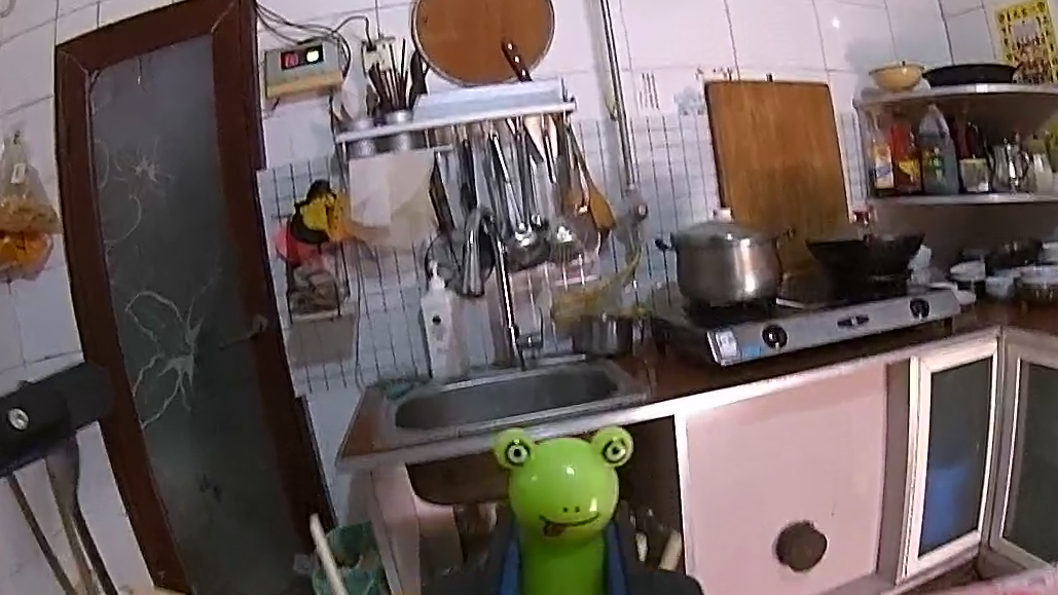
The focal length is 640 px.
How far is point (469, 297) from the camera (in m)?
1.547
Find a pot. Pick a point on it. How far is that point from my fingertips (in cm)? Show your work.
Where the fingertips would meet: at (564, 531), depth ≈ 12.9 cm
Pot: at (724, 258), depth ≈ 130.7 cm
Ahead = object depth − fingertip depth = 130.7 − 12.9 = 117.8 cm
Right of the fingertips ≈ 35.1 cm
Down from the fingertips ≈ -24.5 cm
Straight-line distance = √(ahead² + right² + down²) = √(117.8² + 35.1² + (-24.5)²) = 125.3 cm
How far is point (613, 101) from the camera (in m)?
1.565
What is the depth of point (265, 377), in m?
1.534
